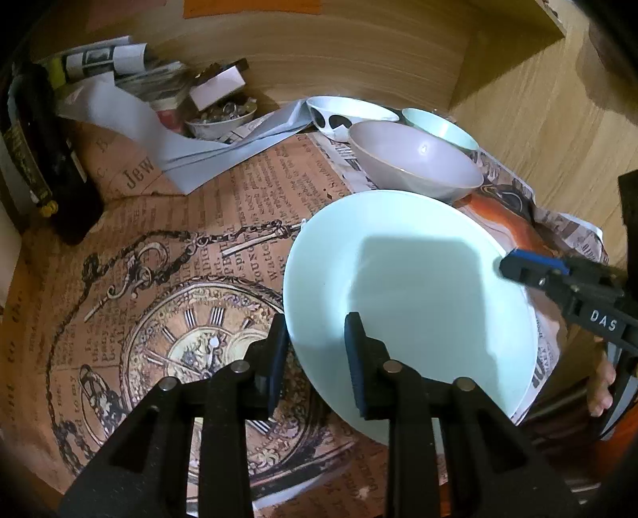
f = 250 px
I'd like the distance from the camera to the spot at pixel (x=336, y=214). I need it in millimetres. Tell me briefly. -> The spot at pixel (x=336, y=214) is at a depth of 165 millimetres.
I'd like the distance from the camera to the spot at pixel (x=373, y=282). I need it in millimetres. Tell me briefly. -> The spot at pixel (x=373, y=282) is at a depth of 156 millimetres.
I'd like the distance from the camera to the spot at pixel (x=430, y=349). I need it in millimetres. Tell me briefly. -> The spot at pixel (x=430, y=349) is at a depth of 132 millimetres.
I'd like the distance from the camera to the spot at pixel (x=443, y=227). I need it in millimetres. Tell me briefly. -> The spot at pixel (x=443, y=227) is at a depth of 187 millimetres.
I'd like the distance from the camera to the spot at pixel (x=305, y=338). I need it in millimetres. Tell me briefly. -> The spot at pixel (x=305, y=338) is at a depth of 110 millimetres.
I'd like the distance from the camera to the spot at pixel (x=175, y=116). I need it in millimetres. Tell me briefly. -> The spot at pixel (x=175, y=116) is at a depth of 229 millimetres.
